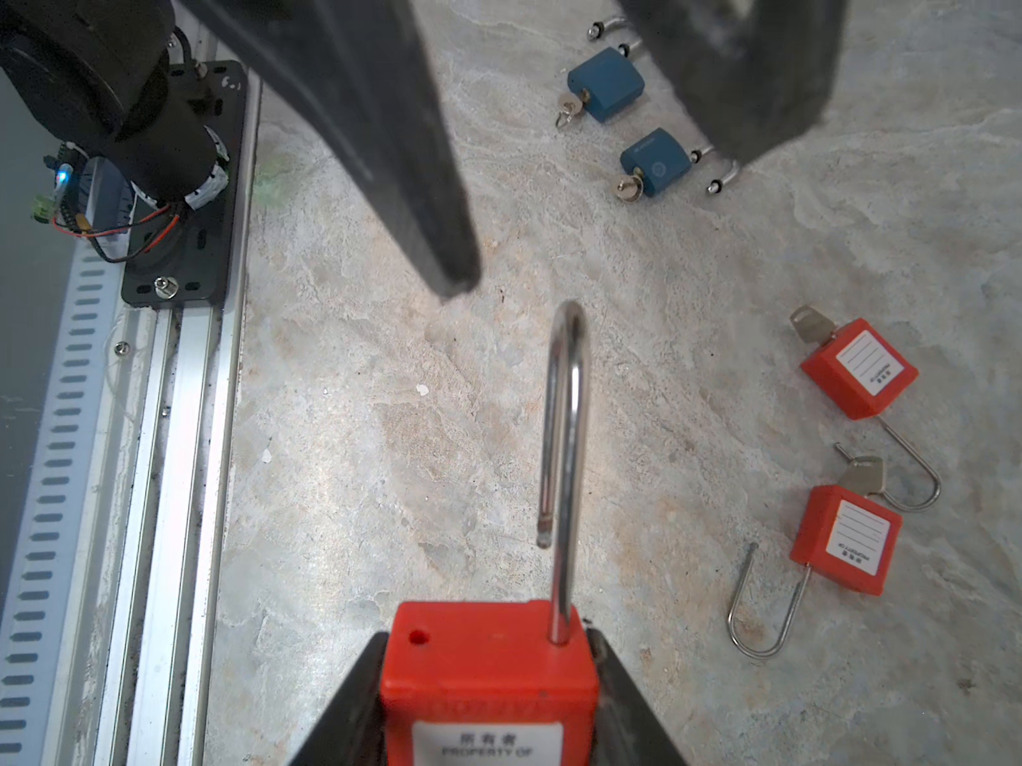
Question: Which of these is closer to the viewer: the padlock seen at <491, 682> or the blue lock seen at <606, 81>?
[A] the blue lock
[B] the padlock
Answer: [B]

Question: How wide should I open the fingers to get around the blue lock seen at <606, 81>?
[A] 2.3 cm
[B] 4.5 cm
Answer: [B]

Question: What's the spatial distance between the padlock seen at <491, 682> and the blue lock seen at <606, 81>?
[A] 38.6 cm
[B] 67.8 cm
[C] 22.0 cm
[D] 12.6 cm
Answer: [A]

